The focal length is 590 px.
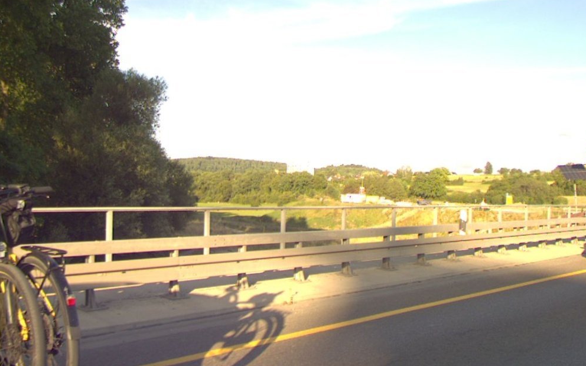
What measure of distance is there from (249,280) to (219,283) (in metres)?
0.48

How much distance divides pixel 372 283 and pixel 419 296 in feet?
3.32

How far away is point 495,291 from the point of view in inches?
398

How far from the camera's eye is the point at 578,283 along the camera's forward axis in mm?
11193

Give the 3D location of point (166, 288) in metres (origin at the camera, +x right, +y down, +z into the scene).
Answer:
(-1.88, 1.50, 8.49)

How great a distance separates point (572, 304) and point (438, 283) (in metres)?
2.40

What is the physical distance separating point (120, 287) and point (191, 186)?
46739 mm

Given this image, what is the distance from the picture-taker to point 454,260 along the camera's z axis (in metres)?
13.7

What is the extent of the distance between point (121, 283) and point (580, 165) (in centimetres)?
2930

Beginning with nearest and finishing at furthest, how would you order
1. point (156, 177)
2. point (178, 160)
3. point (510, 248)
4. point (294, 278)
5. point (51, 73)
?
point (294, 278), point (510, 248), point (156, 177), point (51, 73), point (178, 160)

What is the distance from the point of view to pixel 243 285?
897 cm

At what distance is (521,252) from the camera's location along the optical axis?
1610 cm

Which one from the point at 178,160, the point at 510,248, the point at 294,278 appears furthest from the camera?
the point at 178,160

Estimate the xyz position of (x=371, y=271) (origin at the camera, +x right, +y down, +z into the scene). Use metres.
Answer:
(1.42, 1.61, 11.38)

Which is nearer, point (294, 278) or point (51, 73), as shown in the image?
point (294, 278)

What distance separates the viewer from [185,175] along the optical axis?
2023 inches

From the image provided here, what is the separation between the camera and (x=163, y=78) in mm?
44661

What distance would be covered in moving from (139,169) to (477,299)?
1191 inches

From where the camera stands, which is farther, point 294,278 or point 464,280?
point 464,280

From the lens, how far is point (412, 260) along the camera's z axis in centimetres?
1339

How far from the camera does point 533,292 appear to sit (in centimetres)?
1001

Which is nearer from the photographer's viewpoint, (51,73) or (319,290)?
(319,290)

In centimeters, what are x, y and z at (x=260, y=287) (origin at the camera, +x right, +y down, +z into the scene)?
(-53, 154, 903)
